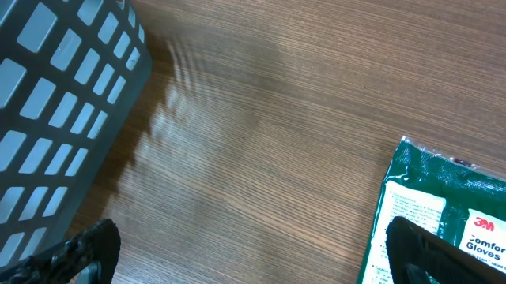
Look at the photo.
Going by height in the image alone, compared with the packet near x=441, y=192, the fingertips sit lower.
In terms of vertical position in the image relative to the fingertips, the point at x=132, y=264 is further down.
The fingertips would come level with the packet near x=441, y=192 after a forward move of 12.0 centimeters.
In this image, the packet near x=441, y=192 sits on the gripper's right.
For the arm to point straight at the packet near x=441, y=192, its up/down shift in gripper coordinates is 7.1 centimeters down.
